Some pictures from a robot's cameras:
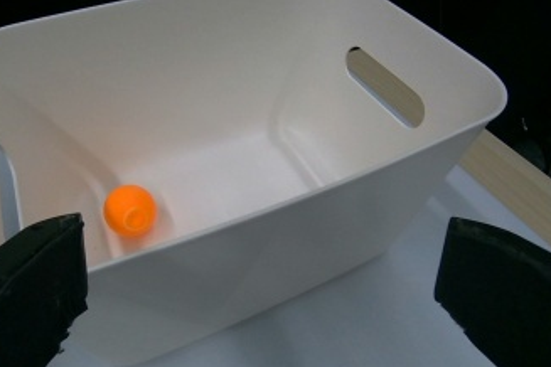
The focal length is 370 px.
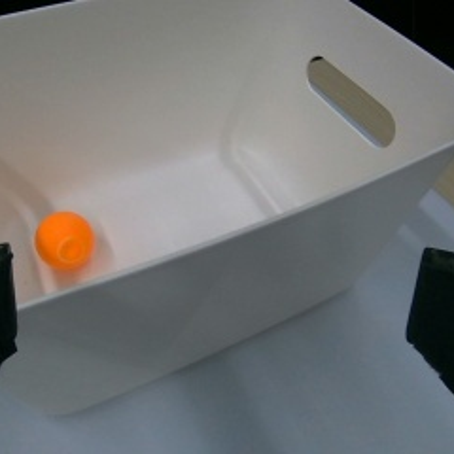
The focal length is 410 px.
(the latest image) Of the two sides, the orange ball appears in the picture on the left.
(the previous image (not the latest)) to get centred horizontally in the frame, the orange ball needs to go right.
